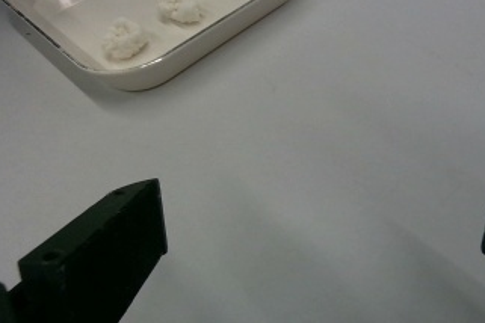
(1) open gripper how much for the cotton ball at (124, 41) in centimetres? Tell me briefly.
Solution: Around 2.0 cm, I'd say.
